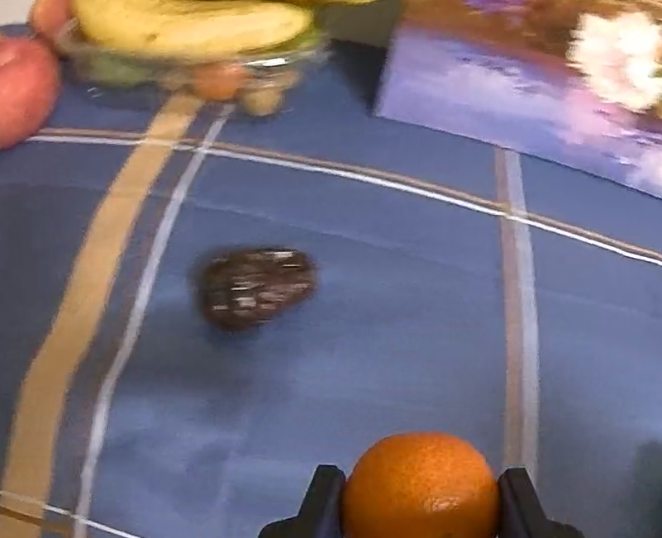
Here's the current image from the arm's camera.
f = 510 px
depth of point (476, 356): 24.3 centimeters.
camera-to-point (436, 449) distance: 10.1 centimeters.
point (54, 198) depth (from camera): 27.4 centimeters.
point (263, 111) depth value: 32.2 centimeters.
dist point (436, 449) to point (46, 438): 18.6 centimeters.
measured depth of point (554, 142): 32.9 centimeters.
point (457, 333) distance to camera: 24.8 centimeters.
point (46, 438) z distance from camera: 19.8 centimeters.
